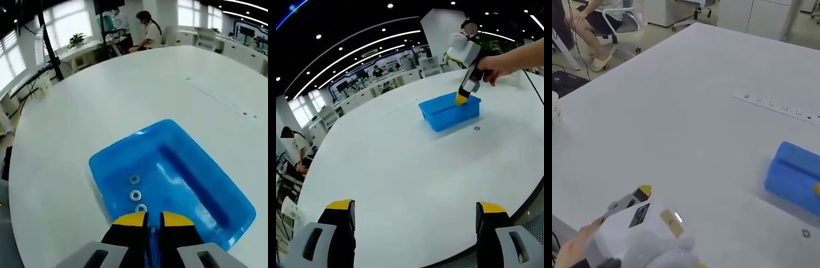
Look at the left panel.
The blue container @ [202, 187] and the spot at pixel [158, 171]: which one is nearer to the camera? Answer in JSON. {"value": "blue container @ [202, 187]"}
What's the as-the-crow-flies distance from the blue container @ [202, 187] to the spot at pixel [102, 166]? Report lengths in mm. Answer in JSON. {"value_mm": 131}
please estimate depth for the spot at pixel [144, 161]
Report lengths in mm. Answer in JSON. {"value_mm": 195}
The spot at pixel [102, 166] is less than 390 millimeters from camera, true? Answer in JSON. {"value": true}
